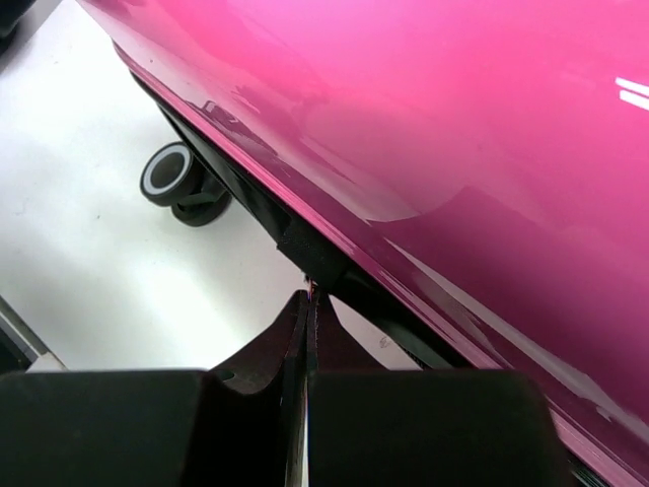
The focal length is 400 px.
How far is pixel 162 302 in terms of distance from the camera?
1.080ft

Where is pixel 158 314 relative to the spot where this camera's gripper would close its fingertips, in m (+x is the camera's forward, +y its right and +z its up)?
(0.177, -0.132, -0.036)

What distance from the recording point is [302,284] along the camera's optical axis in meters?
0.29

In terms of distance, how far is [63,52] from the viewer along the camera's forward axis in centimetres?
51.4

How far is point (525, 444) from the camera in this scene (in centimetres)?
3.0

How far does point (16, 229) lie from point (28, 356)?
14.8 cm

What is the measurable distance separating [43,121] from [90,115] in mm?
77

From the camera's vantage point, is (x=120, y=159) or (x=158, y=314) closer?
(x=158, y=314)

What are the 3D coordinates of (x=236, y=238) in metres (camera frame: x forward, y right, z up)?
(0.328, -0.073, 0.006)

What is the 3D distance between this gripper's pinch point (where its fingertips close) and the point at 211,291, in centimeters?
19.0

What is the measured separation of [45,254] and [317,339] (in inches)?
16.00

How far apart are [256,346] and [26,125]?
1.806ft

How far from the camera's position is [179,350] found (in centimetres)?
30.8

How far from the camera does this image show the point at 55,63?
0.51 meters

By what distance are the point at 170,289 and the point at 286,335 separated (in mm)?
261

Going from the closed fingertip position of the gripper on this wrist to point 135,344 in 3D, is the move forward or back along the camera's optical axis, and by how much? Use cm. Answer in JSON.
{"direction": "forward", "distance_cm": 17.4}

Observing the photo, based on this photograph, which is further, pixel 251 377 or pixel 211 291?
pixel 211 291

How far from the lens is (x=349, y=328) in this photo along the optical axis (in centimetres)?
27.5

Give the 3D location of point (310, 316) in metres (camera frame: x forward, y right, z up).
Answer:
(0.116, -0.005, -0.020)

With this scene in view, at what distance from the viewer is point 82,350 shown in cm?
33.7

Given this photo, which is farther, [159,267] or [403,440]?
[159,267]

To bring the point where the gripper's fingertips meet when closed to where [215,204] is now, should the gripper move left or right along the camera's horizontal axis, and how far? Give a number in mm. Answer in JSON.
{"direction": "left", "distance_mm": 87}

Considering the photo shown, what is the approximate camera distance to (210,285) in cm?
32.0

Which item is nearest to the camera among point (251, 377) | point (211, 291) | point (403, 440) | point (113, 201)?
point (403, 440)

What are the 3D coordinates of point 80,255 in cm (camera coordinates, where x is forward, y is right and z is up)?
(37.7, -23.3, -0.8)

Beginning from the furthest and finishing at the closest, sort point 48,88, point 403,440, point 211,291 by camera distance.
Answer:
point 48,88
point 211,291
point 403,440

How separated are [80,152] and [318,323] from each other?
435mm
